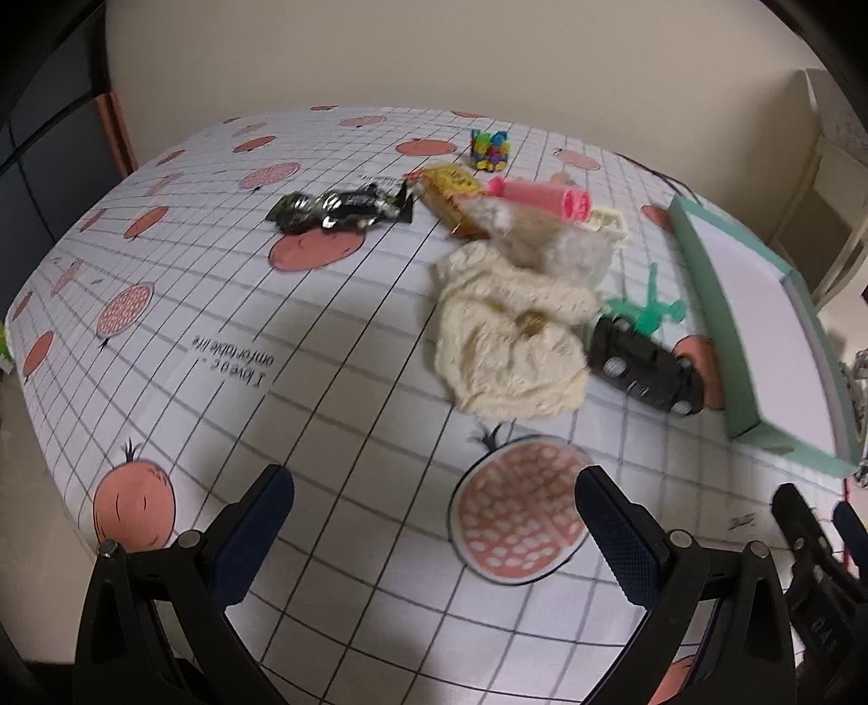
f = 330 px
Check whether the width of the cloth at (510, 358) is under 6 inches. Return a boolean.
True
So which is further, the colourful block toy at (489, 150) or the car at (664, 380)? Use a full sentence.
When the colourful block toy at (489, 150) and the car at (664, 380) are compared by camera distance, the farther is the colourful block toy.
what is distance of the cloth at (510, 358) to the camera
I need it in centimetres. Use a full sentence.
The camera sees the cloth at (510, 358) at a depth of 13.7 centimetres.
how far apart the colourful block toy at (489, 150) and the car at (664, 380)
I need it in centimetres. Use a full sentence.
The direct distance between the colourful block toy at (489, 150) and the car at (664, 380) works out to 27.1 centimetres.
